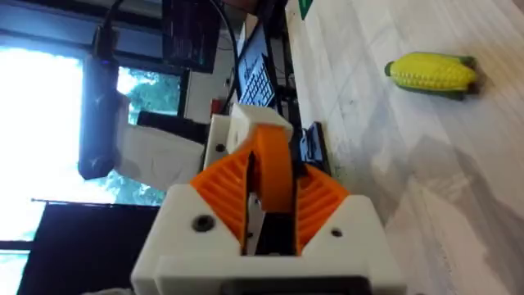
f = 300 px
(1) Not the length, the width: how wide is the yellow vegetable? Roughly is fine. Don't use digits.
Solution: Three centimetres
(2) Could you tell me how long the yellow vegetable is in the real world? Roughly is fine. Don't use digits.
Solution: Nine centimetres
